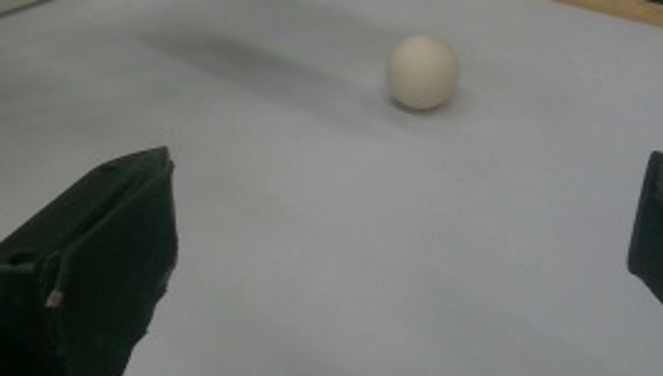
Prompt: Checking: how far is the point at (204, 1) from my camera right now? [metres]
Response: 0.418

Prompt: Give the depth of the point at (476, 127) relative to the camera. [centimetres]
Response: 28.4

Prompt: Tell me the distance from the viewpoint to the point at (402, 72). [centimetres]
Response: 27.8

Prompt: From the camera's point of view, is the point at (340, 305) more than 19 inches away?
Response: no

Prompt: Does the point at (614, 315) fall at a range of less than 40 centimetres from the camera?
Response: yes

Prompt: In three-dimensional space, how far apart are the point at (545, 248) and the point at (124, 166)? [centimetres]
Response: 18.5

